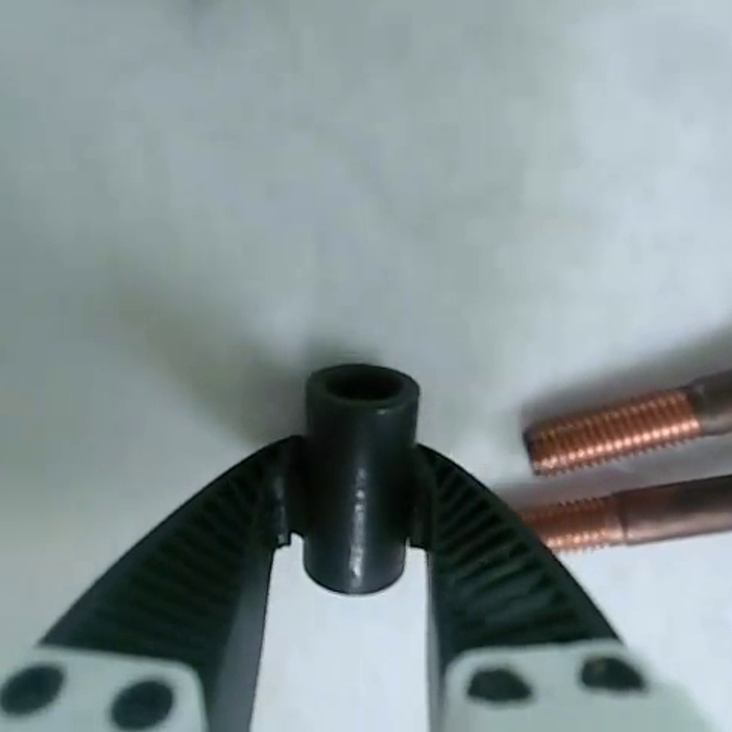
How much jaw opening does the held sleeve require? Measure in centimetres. around 2.0 cm
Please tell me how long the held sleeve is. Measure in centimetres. around 4.4 cm
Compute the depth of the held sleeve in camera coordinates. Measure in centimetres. around 12.4 cm
